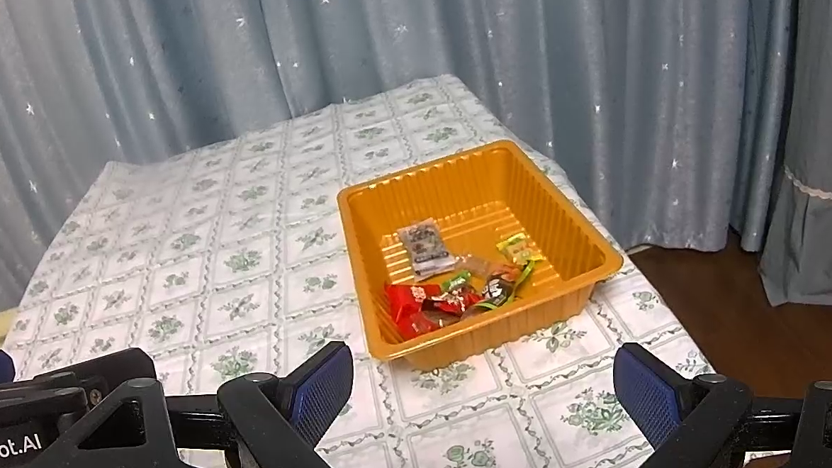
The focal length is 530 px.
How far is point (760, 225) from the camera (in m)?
1.463
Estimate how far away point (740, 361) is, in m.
1.268
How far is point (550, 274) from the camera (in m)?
0.524
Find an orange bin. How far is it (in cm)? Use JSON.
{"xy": [482, 196], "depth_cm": 63.7}
